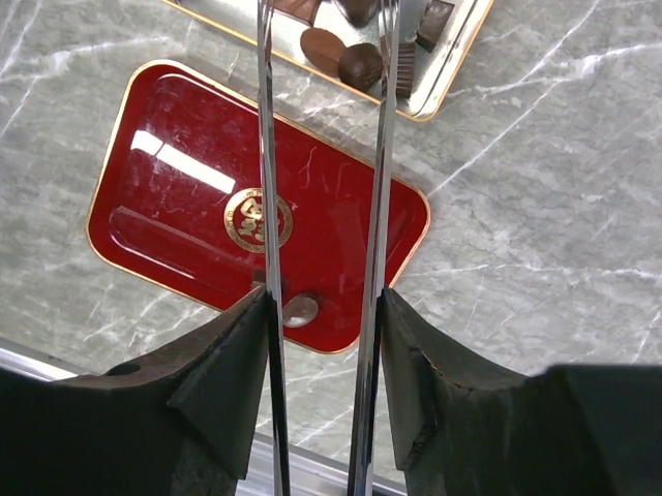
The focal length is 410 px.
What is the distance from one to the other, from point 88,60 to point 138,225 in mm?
125

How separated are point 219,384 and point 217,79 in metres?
0.265

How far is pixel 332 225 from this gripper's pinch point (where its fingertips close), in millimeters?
189

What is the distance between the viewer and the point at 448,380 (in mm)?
64

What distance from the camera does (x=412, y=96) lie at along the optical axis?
0.971 ft

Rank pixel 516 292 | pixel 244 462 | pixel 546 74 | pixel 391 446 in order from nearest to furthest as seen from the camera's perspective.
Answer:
pixel 244 462, pixel 546 74, pixel 516 292, pixel 391 446

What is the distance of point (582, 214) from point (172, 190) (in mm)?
336

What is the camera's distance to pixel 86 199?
0.328 meters

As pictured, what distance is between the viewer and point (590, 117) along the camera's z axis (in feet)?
1.007

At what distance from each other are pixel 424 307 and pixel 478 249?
70 mm

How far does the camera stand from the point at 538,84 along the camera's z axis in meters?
0.298

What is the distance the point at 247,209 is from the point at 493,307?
9.19 inches

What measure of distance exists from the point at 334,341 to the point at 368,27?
0.822 ft

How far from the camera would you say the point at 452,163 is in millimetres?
319

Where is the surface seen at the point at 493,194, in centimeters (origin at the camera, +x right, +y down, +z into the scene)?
(12.6, -4.1, 32.9)

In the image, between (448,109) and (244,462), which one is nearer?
(244,462)

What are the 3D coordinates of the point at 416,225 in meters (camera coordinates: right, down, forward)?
(0.062, -0.016, 0.326)

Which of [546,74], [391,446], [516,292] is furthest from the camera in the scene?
[391,446]

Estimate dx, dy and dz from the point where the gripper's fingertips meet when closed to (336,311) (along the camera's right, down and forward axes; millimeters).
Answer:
(3, 40, 215)

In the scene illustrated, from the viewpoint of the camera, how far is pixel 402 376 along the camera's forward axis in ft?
0.303

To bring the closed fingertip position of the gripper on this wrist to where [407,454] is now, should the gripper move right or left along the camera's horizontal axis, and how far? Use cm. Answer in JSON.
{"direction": "right", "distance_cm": 2.0}

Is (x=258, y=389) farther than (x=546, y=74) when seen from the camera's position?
No

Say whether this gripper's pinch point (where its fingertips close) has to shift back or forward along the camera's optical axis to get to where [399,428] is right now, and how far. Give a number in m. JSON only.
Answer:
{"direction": "back", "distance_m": 0.050}

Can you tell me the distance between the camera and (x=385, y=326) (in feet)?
0.417

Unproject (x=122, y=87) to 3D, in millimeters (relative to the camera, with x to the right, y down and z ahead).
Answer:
(-159, -117, 297)

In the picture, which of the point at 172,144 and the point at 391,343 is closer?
the point at 391,343

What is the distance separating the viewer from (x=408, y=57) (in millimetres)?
272
